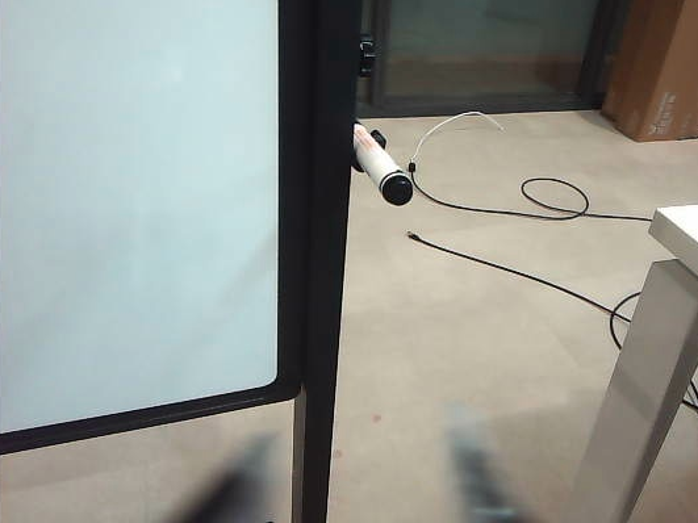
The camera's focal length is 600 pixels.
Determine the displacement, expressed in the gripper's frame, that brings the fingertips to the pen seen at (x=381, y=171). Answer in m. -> 0.013 m to the left, 0.053 m down, 0.189 m forward
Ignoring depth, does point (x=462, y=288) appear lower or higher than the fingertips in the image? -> higher
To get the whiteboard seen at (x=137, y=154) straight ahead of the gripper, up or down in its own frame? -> down
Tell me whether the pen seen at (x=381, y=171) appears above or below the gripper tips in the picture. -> above
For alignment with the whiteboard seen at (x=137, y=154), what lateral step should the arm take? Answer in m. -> 0.130 m to the left
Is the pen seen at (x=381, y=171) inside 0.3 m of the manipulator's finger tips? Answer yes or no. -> yes
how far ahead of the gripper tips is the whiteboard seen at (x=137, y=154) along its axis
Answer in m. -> 0.193 m
